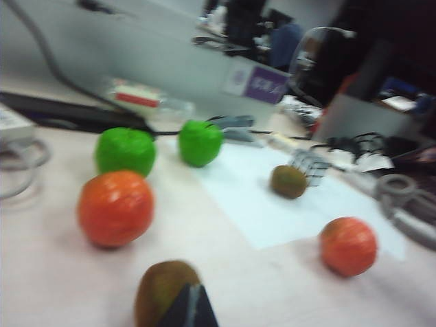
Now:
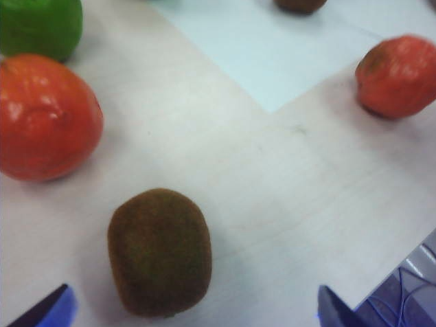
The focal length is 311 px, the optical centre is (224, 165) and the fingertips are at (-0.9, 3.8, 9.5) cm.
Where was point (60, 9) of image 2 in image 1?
[146, 158]
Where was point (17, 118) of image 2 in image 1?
[115, 200]
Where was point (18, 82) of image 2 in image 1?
[123, 183]
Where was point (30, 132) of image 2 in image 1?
[119, 208]
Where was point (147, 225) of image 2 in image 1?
[172, 271]
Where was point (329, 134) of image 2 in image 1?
[296, 274]
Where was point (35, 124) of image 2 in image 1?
[124, 205]
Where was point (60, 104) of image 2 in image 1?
[141, 198]
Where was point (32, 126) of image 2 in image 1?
[122, 205]
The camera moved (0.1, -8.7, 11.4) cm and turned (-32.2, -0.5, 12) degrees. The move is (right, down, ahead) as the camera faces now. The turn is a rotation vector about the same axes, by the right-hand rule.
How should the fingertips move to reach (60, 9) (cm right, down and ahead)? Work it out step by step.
In image 1: (146, 158)
Lens distortion: small
Corrected for the turn = (146, 158) rotated by (32.2, 0.5, -12) degrees = (115, -18)
Shift in x = 115 - 60 = 55 px
Pixels from centre = 115 - 224 = -109 px
Depth = (focal length × move right - pixels from centre × move ahead) / shift = (311 × 0.1 - (-109) × 11.4) / 55 = (31.1 - (-1242.6)) / 55 = 1273.7 / 55 = 23.2 cm
Right of the camera = (x - centre x) × depth / focal length = (60 - 224) × 23.2 / 311 = -12.2 cm
Down from the camera = (y - centre y) × depth / focal length = (9 - 165) × 23.2 / 311 = -11.6 cm
From the fingertips = (right, down, depth) - fingertips = (-12.2, -11.6, 23.2) - (-0.9, 3.8, 9.5) = (-11.3, -15.4, 13.7) cm
Between the fingers? no
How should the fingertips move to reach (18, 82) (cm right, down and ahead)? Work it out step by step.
In image 1: (123, 183)
Lens distortion: small
Corrected for the turn = (123, 183) rotated by (32.2, 0.5, -12) degrees = (101, 20)
Shift in x = 101 - 18 = 83 px
Pixels from centre = 101 - 224 = -123 px
Depth = (focal length × move right - pixels from centre × move ahead) / shift = (311 × 0.1 - (-123) × 11.4) / 83 = (31.1 - (-1402.2)) / 83 = 1433.3 / 83 = 17.3 cm
Right of the camera = (x - centre x) × depth / focal length = (18 - 224) × 17.3 / 311 = -11.5 cm
Down from the camera = (y - centre y) × depth / focal length = (82 - 165) × 17.3 / 311 = -4.6 cm
From the fingertips = (right, down, depth) - fingertips = (-11.5, -4.6, 17.3) - (-0.9, 3.8, 9.5) = (-10.6, -8.4, 7.8) cm
Between the fingers? no
